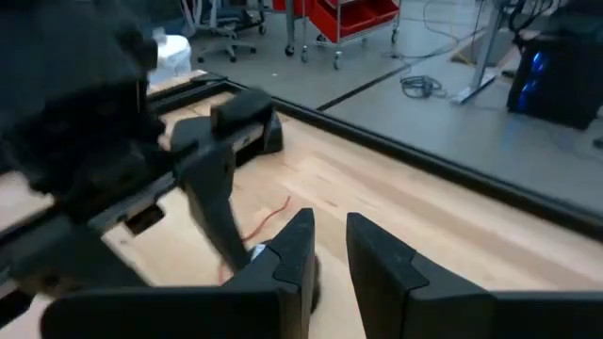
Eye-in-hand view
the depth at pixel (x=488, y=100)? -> The depth of pixel (x=488, y=100) is 227 centimetres.
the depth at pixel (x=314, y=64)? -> The depth of pixel (x=314, y=64) is 309 centimetres.
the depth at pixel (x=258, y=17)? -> The depth of pixel (x=258, y=17) is 397 centimetres.
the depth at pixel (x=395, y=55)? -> The depth of pixel (x=395, y=55) is 324 centimetres.
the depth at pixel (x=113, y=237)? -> The depth of pixel (x=113, y=237) is 33 centimetres.
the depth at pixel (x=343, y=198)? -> The depth of pixel (x=343, y=198) is 37 centimetres.
